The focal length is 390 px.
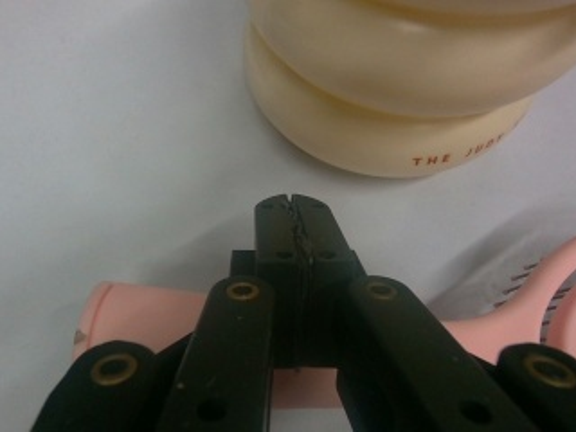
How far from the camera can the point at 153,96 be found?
6.04 inches

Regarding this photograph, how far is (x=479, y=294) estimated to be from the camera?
13.0 centimetres

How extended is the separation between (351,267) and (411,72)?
0.162ft

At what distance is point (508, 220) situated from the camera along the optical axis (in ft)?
0.46

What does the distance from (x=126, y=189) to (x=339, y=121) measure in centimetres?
7.8

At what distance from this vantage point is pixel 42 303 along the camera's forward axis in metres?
0.12

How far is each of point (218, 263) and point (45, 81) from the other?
0.11 metres

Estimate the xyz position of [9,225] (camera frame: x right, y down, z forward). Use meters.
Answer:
(-0.098, 0.003, 0.128)

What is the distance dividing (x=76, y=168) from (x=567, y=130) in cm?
18.7

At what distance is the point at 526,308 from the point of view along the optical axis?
0.10m

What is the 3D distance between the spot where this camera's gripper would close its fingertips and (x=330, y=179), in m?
0.04

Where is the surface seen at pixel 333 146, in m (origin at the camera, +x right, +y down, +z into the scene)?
(0.014, -0.022, 0.127)

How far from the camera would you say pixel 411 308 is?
69mm

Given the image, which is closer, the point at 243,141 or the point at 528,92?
the point at 528,92

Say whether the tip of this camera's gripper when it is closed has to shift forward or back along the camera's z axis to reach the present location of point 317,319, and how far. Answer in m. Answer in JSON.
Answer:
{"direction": "back", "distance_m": 0.034}

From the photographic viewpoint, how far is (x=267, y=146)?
0.482ft

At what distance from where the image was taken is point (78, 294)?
0.12 m

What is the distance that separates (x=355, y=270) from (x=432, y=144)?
0.06 meters

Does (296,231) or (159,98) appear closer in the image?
(296,231)

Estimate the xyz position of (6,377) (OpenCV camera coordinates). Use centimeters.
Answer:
(-8.5, 4.9, 11.0)

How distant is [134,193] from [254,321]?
0.09 m

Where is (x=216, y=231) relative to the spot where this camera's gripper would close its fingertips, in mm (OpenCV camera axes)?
(-23, -2, 19)

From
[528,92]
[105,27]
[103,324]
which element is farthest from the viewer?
[105,27]

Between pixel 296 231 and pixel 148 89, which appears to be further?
pixel 148 89

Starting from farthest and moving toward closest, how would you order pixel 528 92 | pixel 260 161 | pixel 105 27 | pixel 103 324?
pixel 105 27
pixel 260 161
pixel 528 92
pixel 103 324

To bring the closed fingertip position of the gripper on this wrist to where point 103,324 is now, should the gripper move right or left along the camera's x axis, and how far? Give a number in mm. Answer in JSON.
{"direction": "left", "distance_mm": 40}

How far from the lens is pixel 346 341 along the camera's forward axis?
2.88 inches
